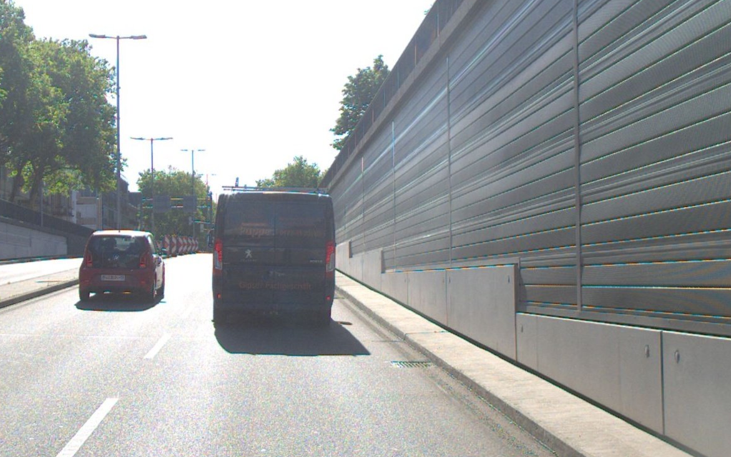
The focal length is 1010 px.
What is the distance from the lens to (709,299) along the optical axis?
6.61m

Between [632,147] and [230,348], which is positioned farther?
[230,348]

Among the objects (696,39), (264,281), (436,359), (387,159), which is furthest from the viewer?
(387,159)

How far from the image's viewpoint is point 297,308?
15961mm

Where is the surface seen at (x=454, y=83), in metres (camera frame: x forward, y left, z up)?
(14.88, -1.28, 2.01)

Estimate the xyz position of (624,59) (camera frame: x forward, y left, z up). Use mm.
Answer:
(8076, -2017, 1258)

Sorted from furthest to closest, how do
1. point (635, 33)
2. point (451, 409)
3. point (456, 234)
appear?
point (456, 234)
point (451, 409)
point (635, 33)

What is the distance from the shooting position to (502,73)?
39.4 feet

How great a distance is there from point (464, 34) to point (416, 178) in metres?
4.82

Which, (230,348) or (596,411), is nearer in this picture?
(596,411)

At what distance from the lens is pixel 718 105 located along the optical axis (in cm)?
654

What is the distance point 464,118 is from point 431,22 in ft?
14.7

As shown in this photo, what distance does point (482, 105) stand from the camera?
42.9ft

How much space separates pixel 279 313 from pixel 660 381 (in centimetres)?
911

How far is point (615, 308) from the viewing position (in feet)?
27.5

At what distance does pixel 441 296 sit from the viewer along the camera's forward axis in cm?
1568

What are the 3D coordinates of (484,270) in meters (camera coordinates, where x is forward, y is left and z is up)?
(12.86, -1.48, -0.50)

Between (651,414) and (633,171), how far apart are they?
176 centimetres

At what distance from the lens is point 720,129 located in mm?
6491

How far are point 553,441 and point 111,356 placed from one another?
6425 mm

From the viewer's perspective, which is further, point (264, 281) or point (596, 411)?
point (264, 281)

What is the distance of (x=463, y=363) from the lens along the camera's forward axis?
1148cm

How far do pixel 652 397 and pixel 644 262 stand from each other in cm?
97
